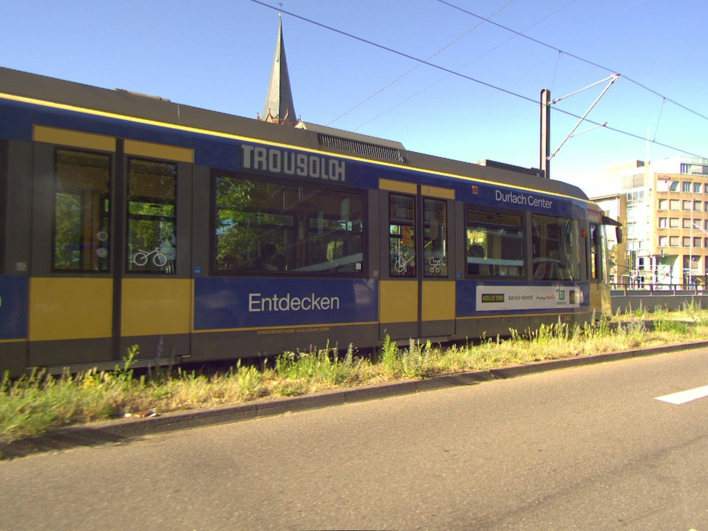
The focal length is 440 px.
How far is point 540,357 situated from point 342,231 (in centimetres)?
353

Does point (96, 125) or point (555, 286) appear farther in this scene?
point (555, 286)

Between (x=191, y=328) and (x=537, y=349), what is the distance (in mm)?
5162

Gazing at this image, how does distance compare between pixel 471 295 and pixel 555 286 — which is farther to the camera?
pixel 555 286

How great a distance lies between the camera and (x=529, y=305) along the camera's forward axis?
27.4 feet

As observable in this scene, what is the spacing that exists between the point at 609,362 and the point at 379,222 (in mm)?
4336

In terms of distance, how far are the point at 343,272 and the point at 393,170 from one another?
5.84 ft

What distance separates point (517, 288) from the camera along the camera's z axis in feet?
26.8

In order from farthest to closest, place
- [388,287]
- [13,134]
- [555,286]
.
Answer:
[555,286]
[388,287]
[13,134]

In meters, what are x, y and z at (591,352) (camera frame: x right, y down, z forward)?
(4.00, 1.40, 7.35)

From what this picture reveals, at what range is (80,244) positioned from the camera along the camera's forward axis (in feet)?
14.7

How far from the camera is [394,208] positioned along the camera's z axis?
21.9ft

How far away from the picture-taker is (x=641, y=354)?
7792mm

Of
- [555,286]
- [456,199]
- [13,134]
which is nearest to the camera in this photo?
[13,134]

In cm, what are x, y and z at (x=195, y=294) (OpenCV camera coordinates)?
(-187, 33, 511)

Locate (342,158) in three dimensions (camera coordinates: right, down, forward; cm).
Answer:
(-17, -147, 625)

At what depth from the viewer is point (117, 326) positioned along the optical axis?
4.70 m

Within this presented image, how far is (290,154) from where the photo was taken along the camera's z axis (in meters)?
5.82

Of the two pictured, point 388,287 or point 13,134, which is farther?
point 388,287

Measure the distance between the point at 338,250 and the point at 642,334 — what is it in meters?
6.97

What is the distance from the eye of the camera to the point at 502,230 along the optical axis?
7887 millimetres

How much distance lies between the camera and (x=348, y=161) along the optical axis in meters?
6.29

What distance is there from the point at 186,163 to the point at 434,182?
3888 mm
